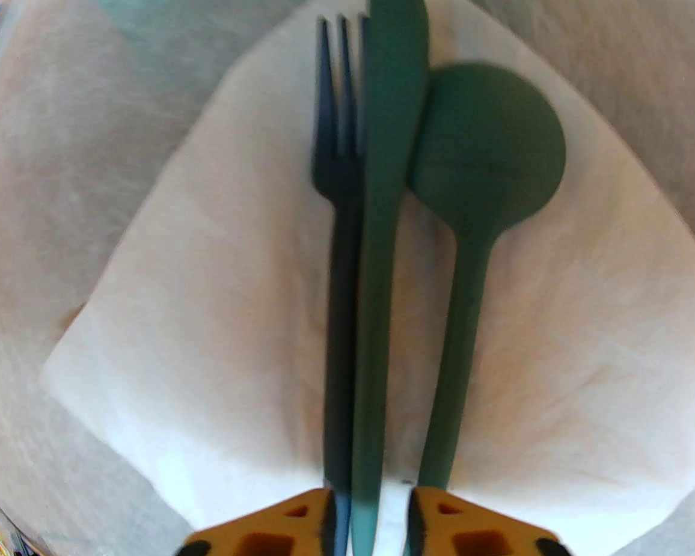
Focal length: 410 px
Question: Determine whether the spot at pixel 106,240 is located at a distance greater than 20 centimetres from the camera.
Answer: No.

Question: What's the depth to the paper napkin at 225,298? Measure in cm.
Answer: 11.3 centimetres.

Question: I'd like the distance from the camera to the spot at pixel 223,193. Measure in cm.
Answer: 11.0 centimetres.

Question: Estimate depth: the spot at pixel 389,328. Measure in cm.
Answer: 9.3 centimetres.

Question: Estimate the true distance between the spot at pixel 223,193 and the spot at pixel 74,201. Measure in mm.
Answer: 75 millimetres.

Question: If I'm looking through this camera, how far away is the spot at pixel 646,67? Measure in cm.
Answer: 7.8 centimetres.

